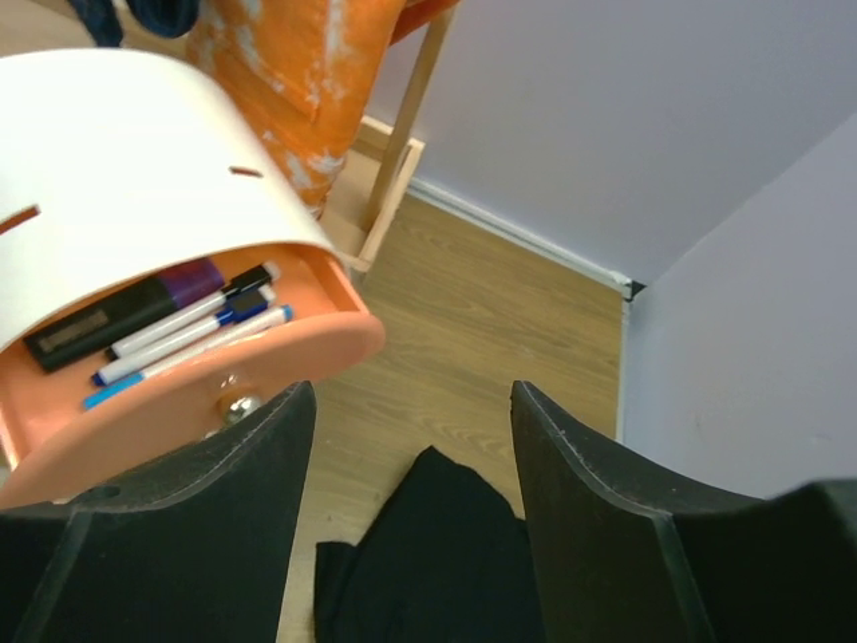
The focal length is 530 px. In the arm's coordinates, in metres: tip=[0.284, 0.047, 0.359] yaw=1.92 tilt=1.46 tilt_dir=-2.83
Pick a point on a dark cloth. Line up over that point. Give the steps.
Dark cloth: pixel (438, 572)
Where the gripper would land: (344, 487)
Error right in the image ≈ 0.125 m
Error up in the image ≈ 0.001 m
Image right, in the arm's axes = (cos(yaw), sin(yaw)) = (cos(1.92), sin(1.92)) = (-0.342, 0.940)
Image up, in the arm's axes = (-sin(yaw), cos(yaw)) = (-0.940, -0.342)
Move = error right * image right + error up * image up = 0.125 * (-0.342, 0.940) + 0.001 * (-0.940, -0.342) = (-0.044, 0.117) m
Target = tip + move = (0.284, 0.047) + (-0.044, 0.117) = (0.240, 0.164) m
Length of the move = sqrt((-0.044)^2 + 0.117^2) = 0.125 m
Lined up before the move (within 0.02 m)? 0.125 >= 0.02, so no
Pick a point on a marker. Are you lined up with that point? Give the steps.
Marker: pixel (265, 273)
Where the gripper would land: (344, 487)
Error right in the image ≈ -0.051 m
Error up in the image ≈ 0.145 m
Image right, in the arm's axes = (cos(yaw), sin(yaw)) = (cos(1.92), sin(1.92)) = (-0.342, 0.940)
Image up, in the arm's axes = (-sin(yaw), cos(yaw)) = (-0.940, -0.342)
Move = error right * image right + error up * image up = -0.051 * (-0.342, 0.940) + 0.145 * (-0.940, -0.342) = (-0.119, -0.098) m
Target = tip + move = (0.284, 0.047) + (-0.119, -0.098) = (0.165, -0.051) m
Length of the move = sqrt((-0.119)^2 + (-0.098)^2) = 0.154 m
Lined up (within 0.02 m)? 0.154 >= 0.02, so no
